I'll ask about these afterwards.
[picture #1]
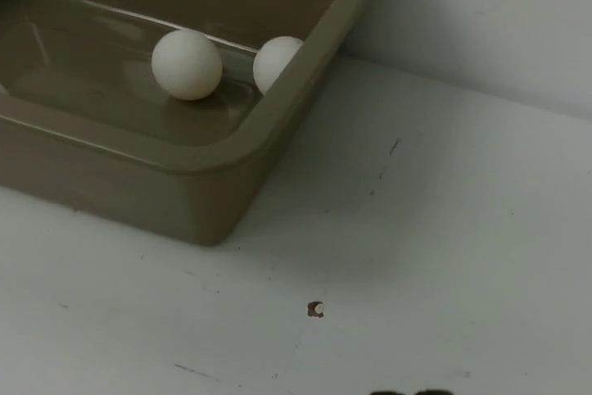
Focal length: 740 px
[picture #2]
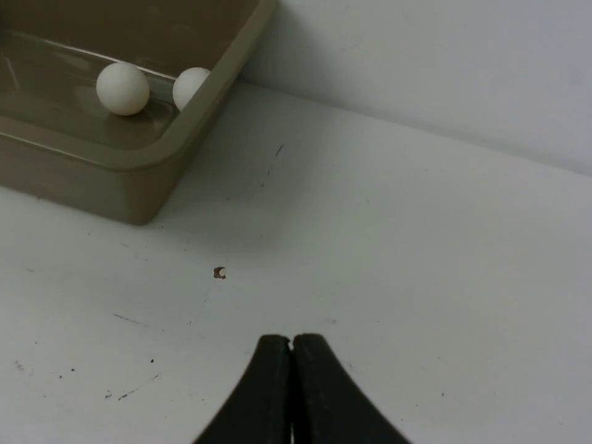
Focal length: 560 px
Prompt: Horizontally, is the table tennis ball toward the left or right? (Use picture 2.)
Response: left

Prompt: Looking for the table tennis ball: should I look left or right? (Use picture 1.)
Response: left

